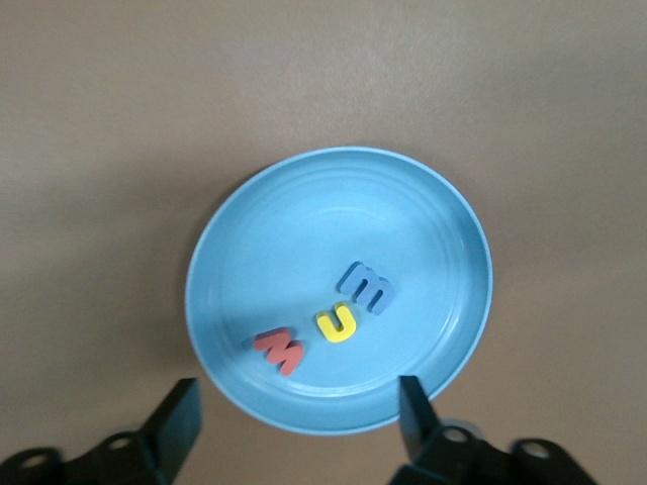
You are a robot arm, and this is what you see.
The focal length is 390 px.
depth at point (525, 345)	30.4 cm
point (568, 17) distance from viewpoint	24.4 cm
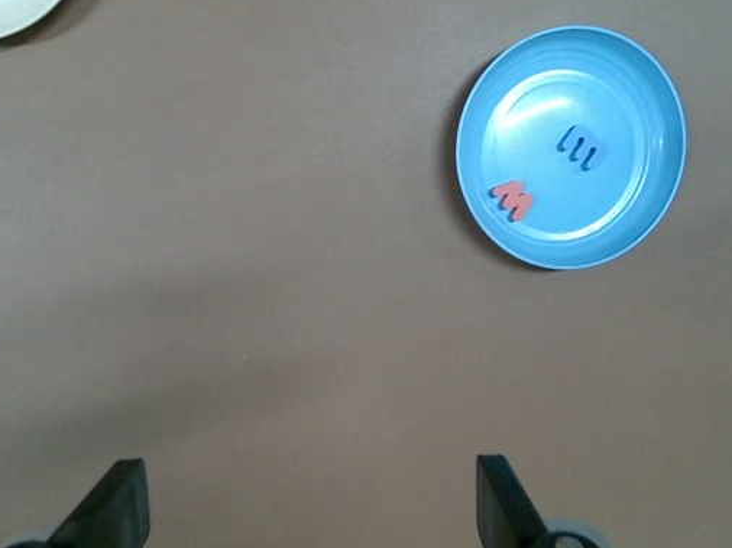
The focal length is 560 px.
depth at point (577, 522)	54.7 cm
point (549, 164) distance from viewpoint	48.0 cm
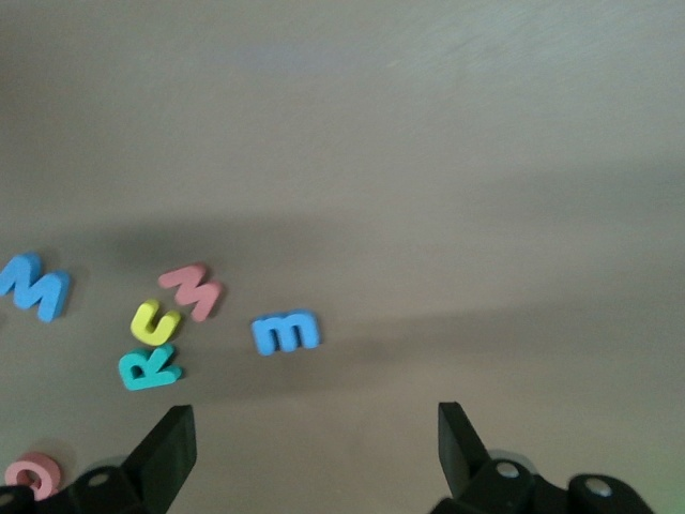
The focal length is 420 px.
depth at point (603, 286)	24.2 cm
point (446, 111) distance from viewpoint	21.8 cm
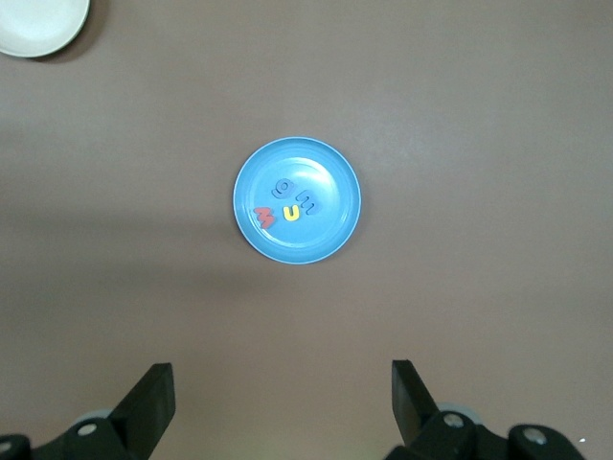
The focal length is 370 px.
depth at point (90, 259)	61.2 cm
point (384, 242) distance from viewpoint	60.9 cm
